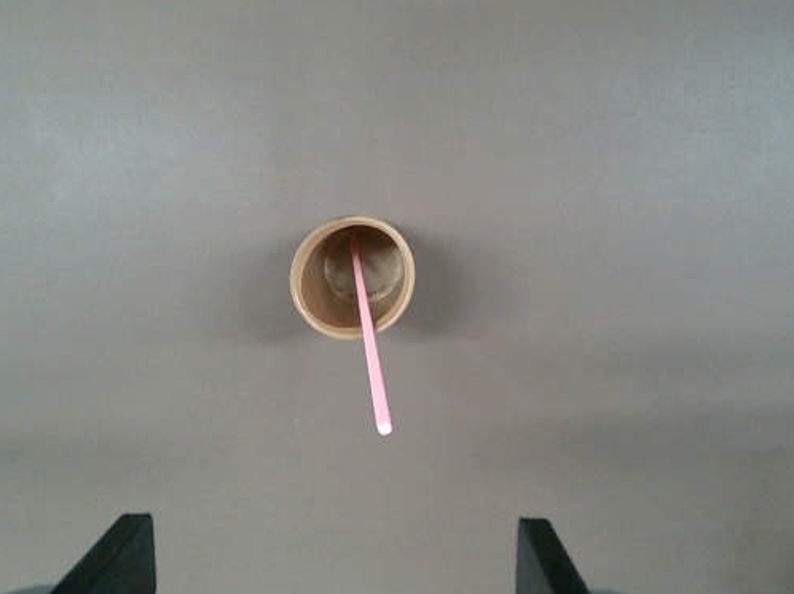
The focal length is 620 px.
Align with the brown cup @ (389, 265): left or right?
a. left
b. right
b.
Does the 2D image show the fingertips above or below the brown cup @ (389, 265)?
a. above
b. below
b.
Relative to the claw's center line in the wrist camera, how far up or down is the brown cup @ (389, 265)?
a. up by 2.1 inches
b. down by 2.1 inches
a.
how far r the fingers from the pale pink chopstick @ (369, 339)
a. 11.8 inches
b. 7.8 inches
b.
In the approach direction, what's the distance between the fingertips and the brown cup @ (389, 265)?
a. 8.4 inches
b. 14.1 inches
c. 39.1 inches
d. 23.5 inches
b.
